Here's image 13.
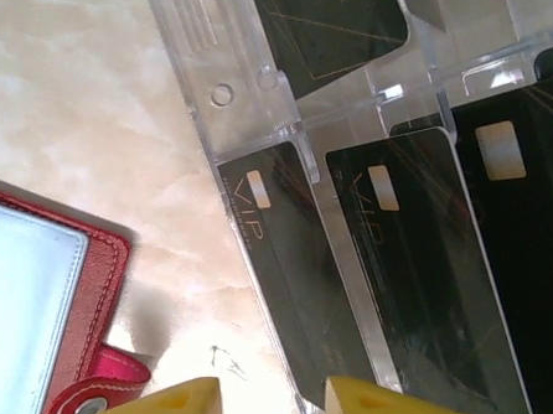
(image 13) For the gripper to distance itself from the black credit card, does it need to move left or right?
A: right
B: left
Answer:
B
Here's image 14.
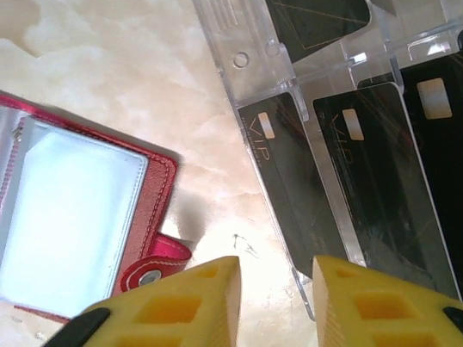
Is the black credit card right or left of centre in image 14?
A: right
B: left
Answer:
A
